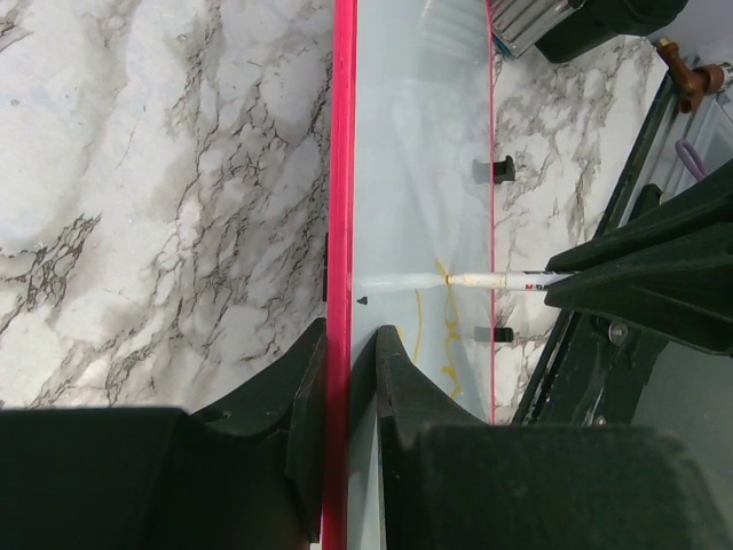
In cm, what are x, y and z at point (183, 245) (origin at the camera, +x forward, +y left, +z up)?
(30.6, 12.7, 2.4)

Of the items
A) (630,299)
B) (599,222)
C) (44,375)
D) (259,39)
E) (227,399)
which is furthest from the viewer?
(599,222)

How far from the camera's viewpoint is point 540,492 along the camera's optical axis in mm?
31

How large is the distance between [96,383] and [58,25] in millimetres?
228

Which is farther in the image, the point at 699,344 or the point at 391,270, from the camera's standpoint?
the point at 699,344

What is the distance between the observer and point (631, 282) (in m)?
0.192

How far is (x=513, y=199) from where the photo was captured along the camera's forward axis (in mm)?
442

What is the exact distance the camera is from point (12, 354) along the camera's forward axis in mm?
260

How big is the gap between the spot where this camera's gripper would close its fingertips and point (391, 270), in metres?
0.029

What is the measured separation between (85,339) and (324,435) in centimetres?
23.5

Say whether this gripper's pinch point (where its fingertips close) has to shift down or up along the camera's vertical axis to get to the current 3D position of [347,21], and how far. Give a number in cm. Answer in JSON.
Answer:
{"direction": "up", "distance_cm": 9.4}

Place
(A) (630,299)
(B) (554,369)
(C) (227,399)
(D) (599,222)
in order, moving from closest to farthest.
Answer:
(C) (227,399) → (A) (630,299) → (B) (554,369) → (D) (599,222)

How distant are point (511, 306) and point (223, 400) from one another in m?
0.385

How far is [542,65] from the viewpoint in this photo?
1.546 feet

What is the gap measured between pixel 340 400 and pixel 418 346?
77mm

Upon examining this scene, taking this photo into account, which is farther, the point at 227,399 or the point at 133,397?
the point at 133,397

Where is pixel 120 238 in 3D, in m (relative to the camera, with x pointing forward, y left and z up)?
(0.289, 0.162, 0.027)

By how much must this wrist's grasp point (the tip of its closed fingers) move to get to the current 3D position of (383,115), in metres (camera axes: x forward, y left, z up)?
(0.011, -0.011, 0.078)

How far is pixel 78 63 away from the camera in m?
0.286

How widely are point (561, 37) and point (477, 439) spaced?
51.2cm

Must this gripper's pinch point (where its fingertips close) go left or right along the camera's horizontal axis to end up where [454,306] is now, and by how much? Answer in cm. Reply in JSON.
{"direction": "right", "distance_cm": 5.3}

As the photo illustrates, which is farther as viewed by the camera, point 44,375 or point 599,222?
point 599,222

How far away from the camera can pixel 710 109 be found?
0.596 m

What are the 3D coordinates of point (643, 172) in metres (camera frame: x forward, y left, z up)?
(0.533, -0.328, 0.130)

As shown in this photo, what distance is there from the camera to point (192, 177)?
31.2 centimetres

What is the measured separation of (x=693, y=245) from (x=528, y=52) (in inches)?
14.37

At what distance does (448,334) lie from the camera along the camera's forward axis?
0.238 meters
